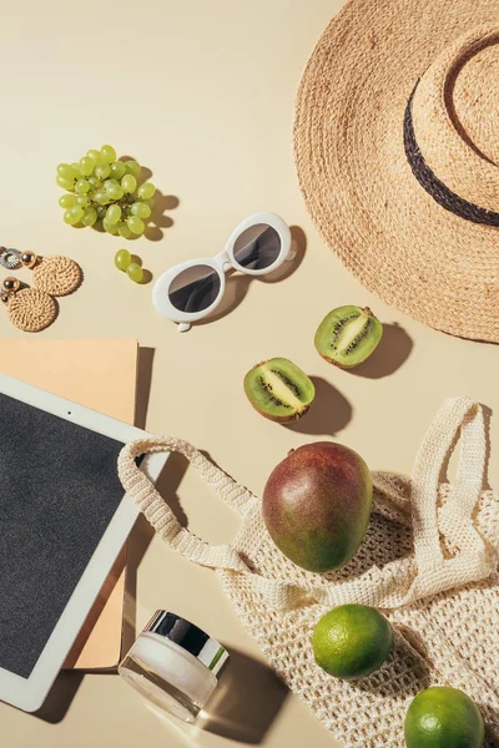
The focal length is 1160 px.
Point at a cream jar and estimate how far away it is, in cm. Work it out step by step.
Location: (174, 665)
Edges: (146, 626), (203, 704)
Size in pixels = √((203 - 146)² + (704 - 626)²) = 97 px
True size ≈ 8.0 cm
Distance from the camera = focal length · true size / size in pixels = 1160 · 8.0 / 97 = 95.7 cm
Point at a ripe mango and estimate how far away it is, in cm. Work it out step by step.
Location: (318, 505)
Edges: (310, 570), (327, 441)
Size in pixels = √((327 - 310)² + (570 - 441)²) = 130 px
True size ≈ 10.7 cm
Distance from the camera = focal length · true size / size in pixels = 1160 · 10.7 / 130 = 95.5 cm
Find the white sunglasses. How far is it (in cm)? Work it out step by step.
Location: (210, 273)
Edges: (159, 312), (287, 226)
Size in pixels = √((287 - 159)² + (312 - 226)²) = 154 px
True size ≈ 14.5 cm
Distance from the camera = focal length · true size / size in pixels = 1160 · 14.5 / 154 = 109.2 cm
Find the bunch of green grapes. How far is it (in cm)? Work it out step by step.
Location: (105, 193)
Edges: (58, 168), (149, 216)
Size in pixels = √((149 - 58)² + (216 - 168)²) = 103 px
True size ≈ 9.8 cm
Distance from the camera = focal length · true size / size in pixels = 1160 · 9.8 / 103 = 110.4 cm
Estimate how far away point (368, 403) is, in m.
1.07
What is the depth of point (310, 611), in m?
1.00
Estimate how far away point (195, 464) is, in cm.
103.6
